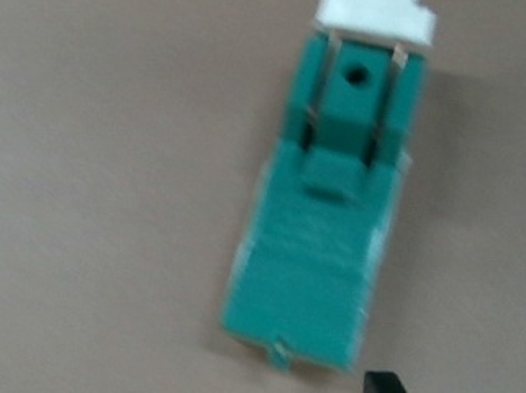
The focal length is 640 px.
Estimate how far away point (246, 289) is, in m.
0.209
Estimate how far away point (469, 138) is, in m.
0.253
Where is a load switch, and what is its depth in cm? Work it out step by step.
Location: (343, 208)
Opposite edges: (274, 150), (399, 182)
Apparent size = √((399 − 274)² + (182 − 150)²) = 129 px
Real size ≈ 4.4 cm
Depth = focal length × real size ÷ apparent size = 640 × 4.4 ÷ 129 = 21.8 cm
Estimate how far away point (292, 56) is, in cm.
27.6
